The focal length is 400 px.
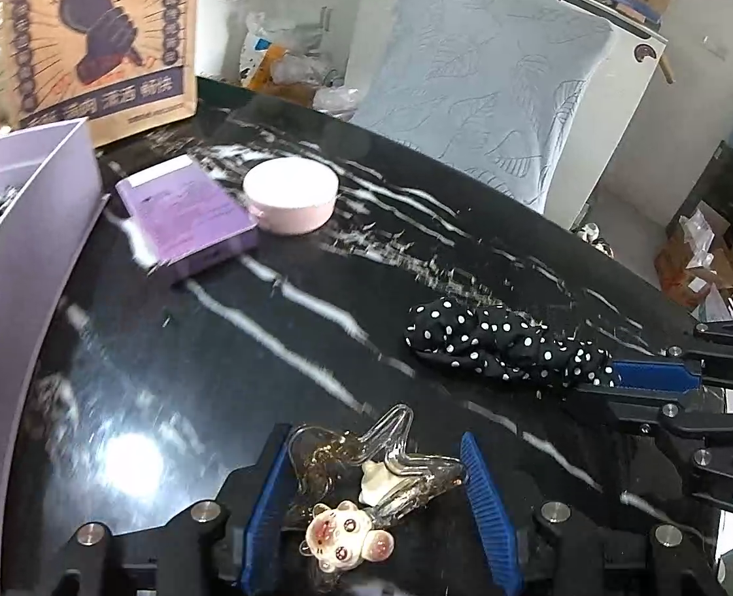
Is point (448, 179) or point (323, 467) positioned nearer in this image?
point (323, 467)

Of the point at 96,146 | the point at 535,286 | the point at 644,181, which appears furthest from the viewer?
the point at 644,181

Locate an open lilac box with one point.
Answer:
(18,254)

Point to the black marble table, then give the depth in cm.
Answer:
(181, 359), 15.0 cm

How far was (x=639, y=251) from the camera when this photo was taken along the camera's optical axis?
176.0 cm

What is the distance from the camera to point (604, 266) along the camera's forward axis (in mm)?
251

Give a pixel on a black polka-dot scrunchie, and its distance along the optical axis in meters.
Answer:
(494, 339), 0.155 meters

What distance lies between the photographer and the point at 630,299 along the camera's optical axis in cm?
23.2

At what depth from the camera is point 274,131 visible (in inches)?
11.55

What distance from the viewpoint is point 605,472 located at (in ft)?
0.469

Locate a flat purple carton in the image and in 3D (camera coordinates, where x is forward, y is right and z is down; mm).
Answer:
(189, 214), at (185, -88, -43)

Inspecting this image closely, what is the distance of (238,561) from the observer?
2.50 inches

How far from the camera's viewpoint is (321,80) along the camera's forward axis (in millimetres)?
1677

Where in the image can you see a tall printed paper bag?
(95, 11)

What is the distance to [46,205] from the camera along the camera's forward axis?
14.0cm

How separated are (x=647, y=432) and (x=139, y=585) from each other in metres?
0.174

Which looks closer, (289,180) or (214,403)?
(214,403)

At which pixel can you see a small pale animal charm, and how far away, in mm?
[346, 530], 88 mm

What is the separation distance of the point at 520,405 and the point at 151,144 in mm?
303

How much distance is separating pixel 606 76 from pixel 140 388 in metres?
1.545

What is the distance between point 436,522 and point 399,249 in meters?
0.140

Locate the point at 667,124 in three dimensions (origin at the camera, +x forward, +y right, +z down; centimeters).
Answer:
(167.5, 171.8, -105.0)

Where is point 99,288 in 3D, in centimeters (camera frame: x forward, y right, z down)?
(16.5, -13.0, -0.7)
